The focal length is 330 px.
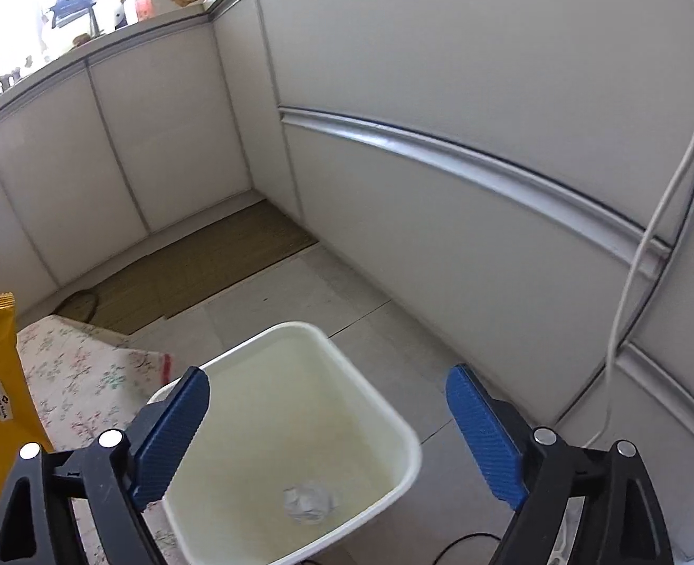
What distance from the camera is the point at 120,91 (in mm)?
655

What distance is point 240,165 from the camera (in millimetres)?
1034

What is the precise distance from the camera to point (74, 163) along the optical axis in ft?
2.196

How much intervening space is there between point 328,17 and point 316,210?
440 mm

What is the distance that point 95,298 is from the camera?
0.863 m

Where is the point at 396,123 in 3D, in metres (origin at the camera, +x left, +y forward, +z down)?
(-0.067, 0.392, -0.209)

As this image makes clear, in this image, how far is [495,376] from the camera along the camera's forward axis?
17.87 inches

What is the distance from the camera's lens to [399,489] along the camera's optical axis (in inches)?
8.30

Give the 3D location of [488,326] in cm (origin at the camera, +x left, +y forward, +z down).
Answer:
(-19.9, 42.1, 6.1)

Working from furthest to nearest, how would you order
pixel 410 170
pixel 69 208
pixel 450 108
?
pixel 69 208 > pixel 410 170 > pixel 450 108

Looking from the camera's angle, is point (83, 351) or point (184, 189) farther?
point (184, 189)

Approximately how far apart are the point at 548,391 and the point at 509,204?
253mm

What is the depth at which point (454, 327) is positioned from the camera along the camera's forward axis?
0.500 m

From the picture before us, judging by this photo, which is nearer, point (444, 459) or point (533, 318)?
point (533, 318)

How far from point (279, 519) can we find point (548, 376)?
41.8 cm

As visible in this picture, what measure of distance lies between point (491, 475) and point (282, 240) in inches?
37.29

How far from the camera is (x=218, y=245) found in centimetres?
99.4

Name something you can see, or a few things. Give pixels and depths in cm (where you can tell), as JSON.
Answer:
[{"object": "crumpled white paper ball", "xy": [309, 501], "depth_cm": 38.5}, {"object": "white bin", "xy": [387, 409], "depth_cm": 26.6}, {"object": "hanging white cable", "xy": [638, 255]}]
